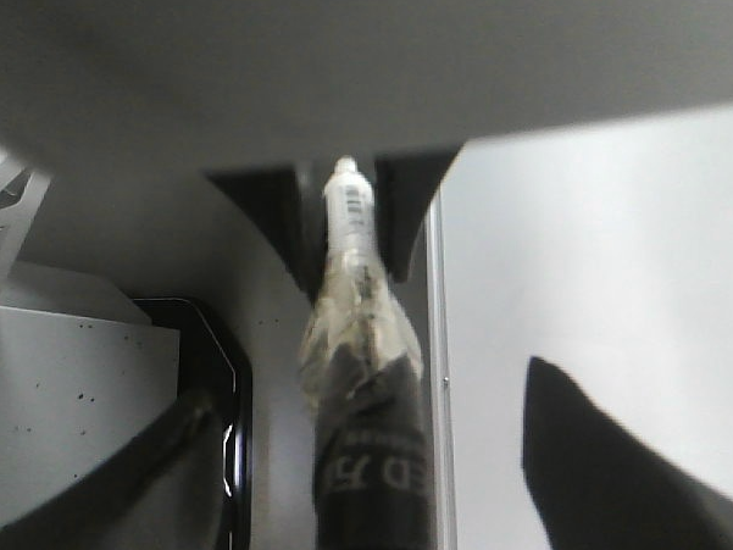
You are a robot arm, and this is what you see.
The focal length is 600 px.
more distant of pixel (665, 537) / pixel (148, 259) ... pixel (148, 259)
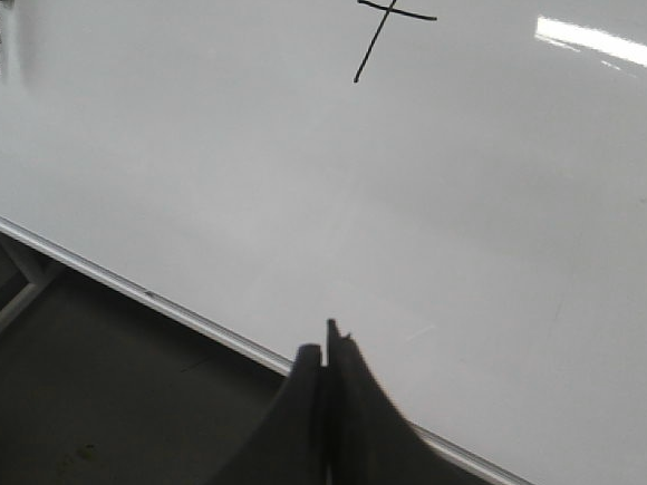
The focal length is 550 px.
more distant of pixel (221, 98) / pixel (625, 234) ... pixel (221, 98)
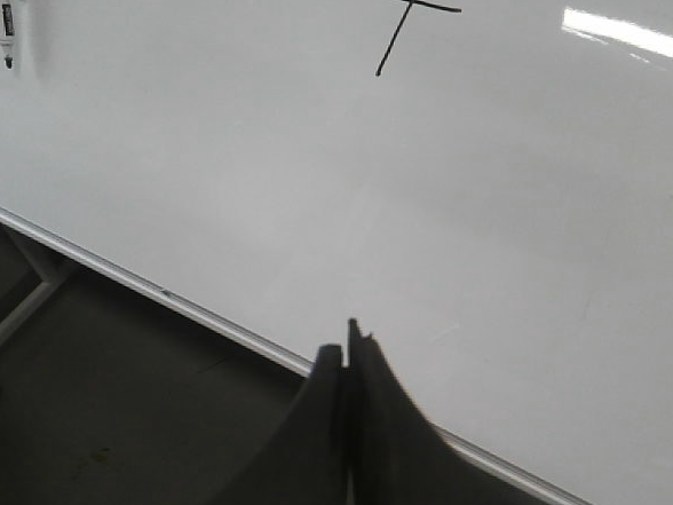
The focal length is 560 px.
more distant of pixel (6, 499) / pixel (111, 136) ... pixel (6, 499)
